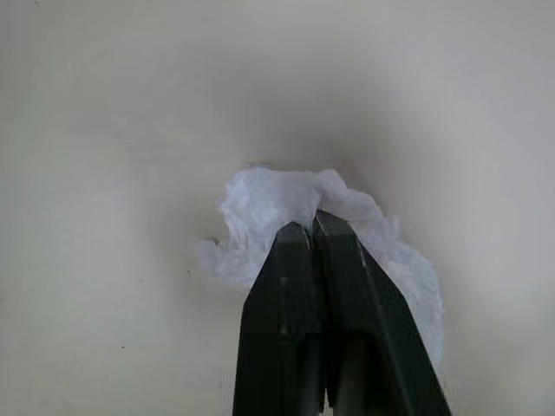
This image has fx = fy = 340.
[request] Determine whether the spot at (121, 270) is located at a distance greater than 81 millimetres from the camera. Answer yes or no.
[reply] Yes
[request] What's the camera's distance to the crumpled tissue at (261, 217) in mm? Roughly is fine. Write "null" for anything that's not in the picture.
[reply] 104 millimetres
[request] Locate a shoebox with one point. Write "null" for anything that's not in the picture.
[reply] null
[request] Distance between the spot at (408, 279) and the spot at (133, 161) please
Use mm. Roughly is fine.
[reply] 102 millimetres
